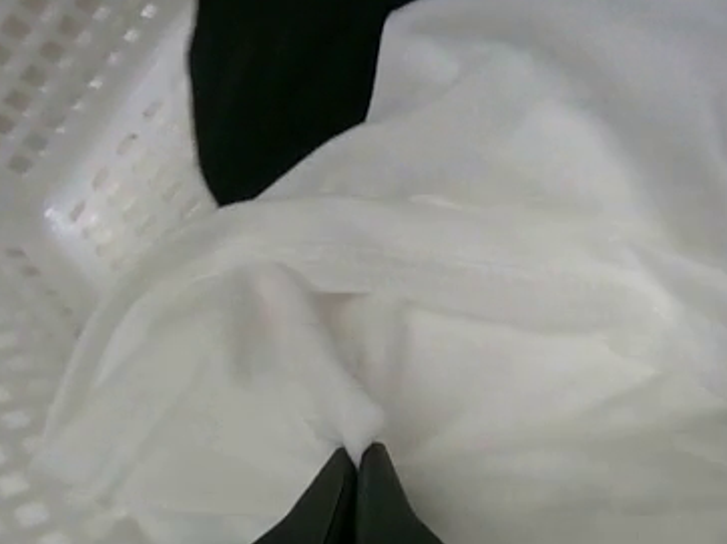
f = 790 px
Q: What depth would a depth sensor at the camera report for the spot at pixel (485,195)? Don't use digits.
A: Seventeen centimetres
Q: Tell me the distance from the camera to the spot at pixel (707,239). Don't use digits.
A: Fifteen centimetres
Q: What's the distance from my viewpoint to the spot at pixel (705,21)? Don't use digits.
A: Sixteen centimetres
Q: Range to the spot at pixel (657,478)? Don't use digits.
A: Fifteen centimetres
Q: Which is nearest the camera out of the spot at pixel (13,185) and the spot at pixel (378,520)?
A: The spot at pixel (378,520)
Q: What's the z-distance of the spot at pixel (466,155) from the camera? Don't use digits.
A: Seventeen centimetres
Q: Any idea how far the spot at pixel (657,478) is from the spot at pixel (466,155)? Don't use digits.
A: Eight centimetres
